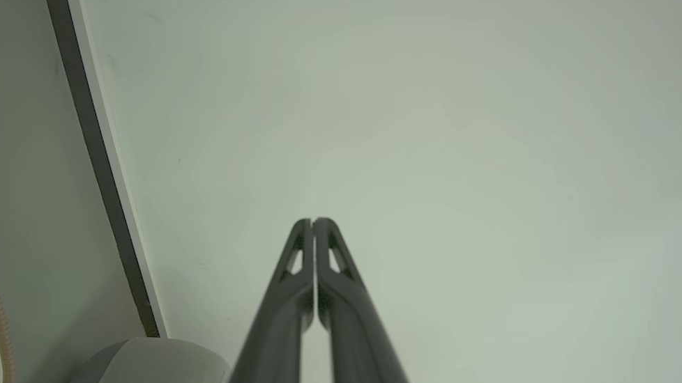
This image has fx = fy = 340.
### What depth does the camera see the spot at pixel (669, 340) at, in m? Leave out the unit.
1.014

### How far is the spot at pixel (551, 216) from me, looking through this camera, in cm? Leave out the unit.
81.0

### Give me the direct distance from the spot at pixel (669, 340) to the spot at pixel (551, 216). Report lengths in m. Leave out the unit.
0.642

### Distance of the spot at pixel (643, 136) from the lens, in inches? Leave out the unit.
28.9

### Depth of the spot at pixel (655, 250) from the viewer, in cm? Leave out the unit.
85.8

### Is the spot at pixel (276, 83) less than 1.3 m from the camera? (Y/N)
Y

